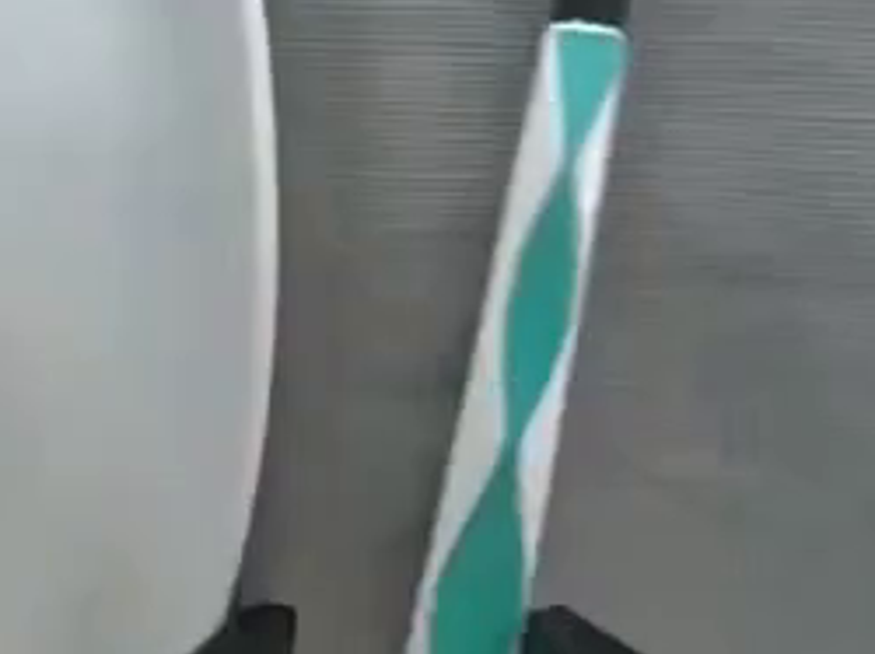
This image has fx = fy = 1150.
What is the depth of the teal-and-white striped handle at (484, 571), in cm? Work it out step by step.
Real size ≈ 1.1 cm
Edges: (427, 559), (530, 581)
Apparent size = √((530 - 427)² + (581 - 559)²) = 105 px
Distance from the camera = focal length · real size / apparent size = 1150 · 1.1 / 105 = 12.0 cm
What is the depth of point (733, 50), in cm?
9.6
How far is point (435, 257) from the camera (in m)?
0.109
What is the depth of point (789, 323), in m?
0.102
